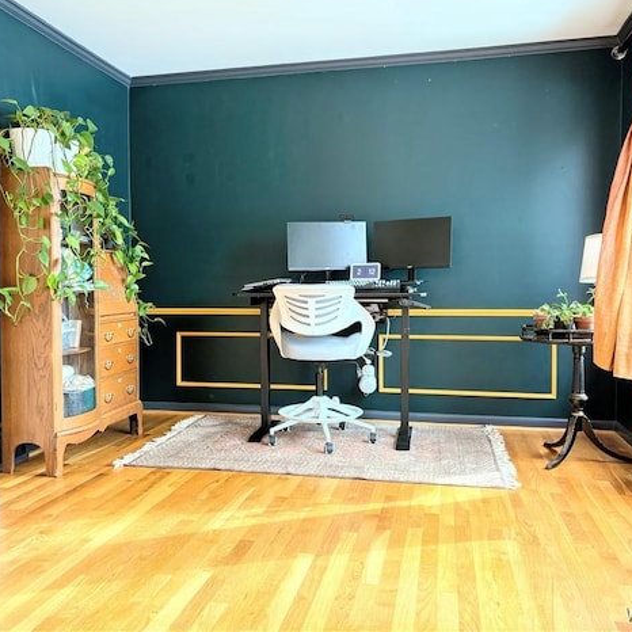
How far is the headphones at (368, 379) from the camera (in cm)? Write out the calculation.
Edge pixels: (366, 357), (368, 395)
Real size ≈ 24.7 cm
Apparent size = sqrt((368 - 366)^2 + (395 - 357)^2) = 38 px
Focal length ≈ 620 px
Depth = focal length * real size / apparent size = 620 * 24.7 / 38 = 403.0 cm
